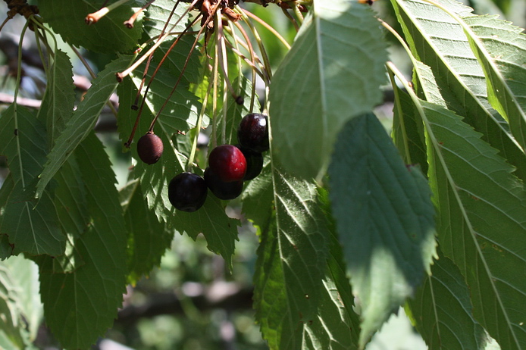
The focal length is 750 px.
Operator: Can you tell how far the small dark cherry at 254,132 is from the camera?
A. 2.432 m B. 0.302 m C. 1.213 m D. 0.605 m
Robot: B.
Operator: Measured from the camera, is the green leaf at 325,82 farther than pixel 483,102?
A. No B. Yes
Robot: A.
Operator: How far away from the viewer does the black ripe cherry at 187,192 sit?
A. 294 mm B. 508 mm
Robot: A.
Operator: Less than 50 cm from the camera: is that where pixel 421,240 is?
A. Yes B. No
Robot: A.
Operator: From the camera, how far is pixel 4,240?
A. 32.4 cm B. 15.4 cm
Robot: A.
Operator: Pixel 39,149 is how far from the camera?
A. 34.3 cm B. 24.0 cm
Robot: A.
